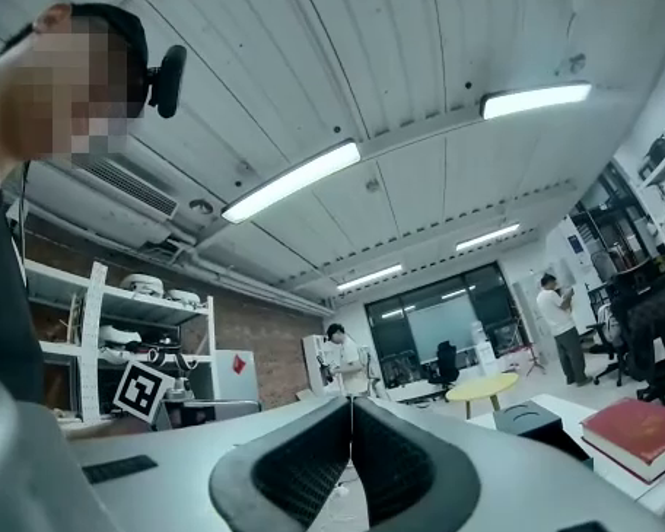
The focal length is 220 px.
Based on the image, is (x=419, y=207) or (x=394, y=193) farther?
(x=419, y=207)

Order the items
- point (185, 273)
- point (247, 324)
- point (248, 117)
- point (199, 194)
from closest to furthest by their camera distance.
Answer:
point (248, 117) → point (199, 194) → point (185, 273) → point (247, 324)

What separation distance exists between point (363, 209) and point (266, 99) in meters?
1.673

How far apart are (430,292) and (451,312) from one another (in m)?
0.646

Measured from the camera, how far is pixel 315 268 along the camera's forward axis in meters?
3.855

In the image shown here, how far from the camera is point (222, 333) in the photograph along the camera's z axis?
8.896 ft

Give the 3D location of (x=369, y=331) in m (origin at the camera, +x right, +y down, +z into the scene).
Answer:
(0.810, 1.439, 4.639)

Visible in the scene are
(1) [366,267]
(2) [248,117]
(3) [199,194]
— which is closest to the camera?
(2) [248,117]

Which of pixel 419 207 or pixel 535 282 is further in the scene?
pixel 535 282

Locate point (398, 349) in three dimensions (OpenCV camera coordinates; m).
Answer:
(1.436, 1.802, 4.430)

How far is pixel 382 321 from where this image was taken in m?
4.760

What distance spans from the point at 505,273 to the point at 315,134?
15.697ft

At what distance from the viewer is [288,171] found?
158.2 centimetres

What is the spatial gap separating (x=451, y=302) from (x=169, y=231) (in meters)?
4.988

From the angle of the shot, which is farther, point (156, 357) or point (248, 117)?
point (248, 117)

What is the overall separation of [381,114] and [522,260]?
4.672 m

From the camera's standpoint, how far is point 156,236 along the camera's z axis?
1.830 metres

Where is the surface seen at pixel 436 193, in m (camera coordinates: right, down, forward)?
(1.335, -0.974, 2.644)

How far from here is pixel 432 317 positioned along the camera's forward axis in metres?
4.445

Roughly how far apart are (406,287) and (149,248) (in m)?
4.570

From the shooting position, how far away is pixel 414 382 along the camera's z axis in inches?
158.93

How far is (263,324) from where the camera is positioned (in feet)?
11.449

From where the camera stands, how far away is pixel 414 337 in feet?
14.510
